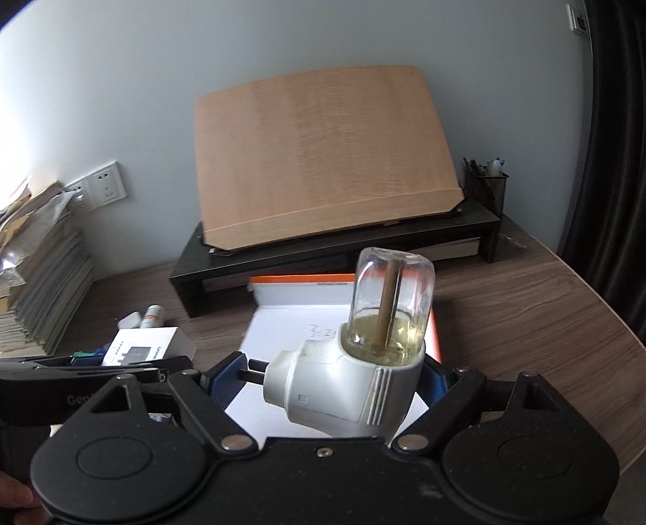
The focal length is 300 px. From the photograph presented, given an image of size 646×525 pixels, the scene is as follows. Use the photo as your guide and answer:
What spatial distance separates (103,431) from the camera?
49 millimetres

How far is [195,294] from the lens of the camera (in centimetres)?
42.9

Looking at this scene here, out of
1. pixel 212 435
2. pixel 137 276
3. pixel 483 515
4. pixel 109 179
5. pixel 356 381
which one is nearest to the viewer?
pixel 483 515

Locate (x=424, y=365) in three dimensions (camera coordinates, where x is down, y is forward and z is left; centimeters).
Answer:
(3.2, 10.9, -3.8)

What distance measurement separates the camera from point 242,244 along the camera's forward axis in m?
0.39

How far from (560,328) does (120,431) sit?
0.42 metres

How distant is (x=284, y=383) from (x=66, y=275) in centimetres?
63.3

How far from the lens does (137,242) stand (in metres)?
0.56

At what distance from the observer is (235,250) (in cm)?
39.4

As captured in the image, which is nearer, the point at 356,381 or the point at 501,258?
the point at 356,381

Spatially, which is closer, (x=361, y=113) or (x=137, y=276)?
(x=361, y=113)

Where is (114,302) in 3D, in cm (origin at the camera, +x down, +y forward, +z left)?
(3.8, 48.9, 41.3)

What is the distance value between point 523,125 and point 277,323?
25.66 inches

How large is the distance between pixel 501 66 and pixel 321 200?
1.631ft

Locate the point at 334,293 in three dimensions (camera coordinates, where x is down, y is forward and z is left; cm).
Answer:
(1.3, 37.4, -1.2)

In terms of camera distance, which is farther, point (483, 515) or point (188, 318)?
point (188, 318)

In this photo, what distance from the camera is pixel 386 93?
1.313 feet

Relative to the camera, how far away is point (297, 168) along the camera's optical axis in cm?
40.3

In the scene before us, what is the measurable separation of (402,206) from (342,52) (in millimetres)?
305

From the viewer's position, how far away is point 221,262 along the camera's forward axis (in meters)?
0.39

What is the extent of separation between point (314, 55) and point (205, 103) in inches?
7.94

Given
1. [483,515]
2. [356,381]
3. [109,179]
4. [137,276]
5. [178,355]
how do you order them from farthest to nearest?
1. [137,276]
2. [109,179]
3. [178,355]
4. [356,381]
5. [483,515]

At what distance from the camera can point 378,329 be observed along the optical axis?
10.4 cm
